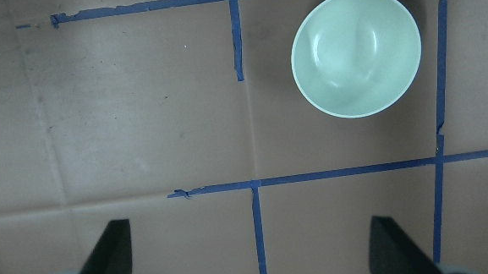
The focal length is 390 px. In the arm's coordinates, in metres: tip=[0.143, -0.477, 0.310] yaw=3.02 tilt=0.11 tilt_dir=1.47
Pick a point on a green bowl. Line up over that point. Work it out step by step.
Green bowl: pixel (355, 59)
Going straight down, the gripper lands at: (229, 81)
Error right in the image ~ 0.146 m
Error up in the image ~ 0.026 m
Image right, in the arm's axes = (cos(yaw), sin(yaw)) = (cos(3.02), sin(3.02)) = (-0.993, 0.121)
Image up, in the arm's axes = (-sin(yaw), cos(yaw)) = (-0.121, -0.993)
Move = error right * image right + error up * image up = 0.146 * (-0.993, 0.121) + 0.026 * (-0.121, -0.993) = (-0.148, -0.008) m
New position = tip + move = (0.143, -0.477) + (-0.148, -0.008) = (-0.005, -0.485) m
Distance to move = sqrt((-0.148)**2 + (-0.008)**2) = 0.148 m
Lined up to begin with (within 0.02 m)? 0.148 >= 0.02, so no
